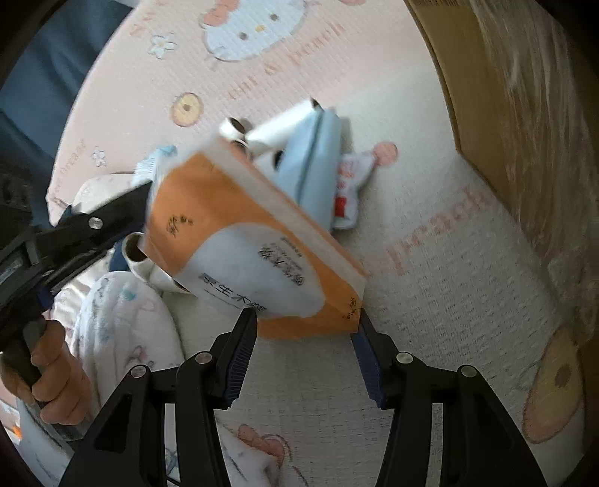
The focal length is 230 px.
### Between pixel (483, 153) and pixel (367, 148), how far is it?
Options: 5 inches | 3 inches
5 inches

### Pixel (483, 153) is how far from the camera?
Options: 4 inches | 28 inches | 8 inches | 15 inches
4 inches

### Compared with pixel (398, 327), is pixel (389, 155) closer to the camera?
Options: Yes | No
No

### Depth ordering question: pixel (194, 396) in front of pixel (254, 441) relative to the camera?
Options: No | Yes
Yes

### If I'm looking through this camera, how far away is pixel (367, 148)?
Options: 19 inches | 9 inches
9 inches

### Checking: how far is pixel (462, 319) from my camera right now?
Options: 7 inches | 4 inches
4 inches

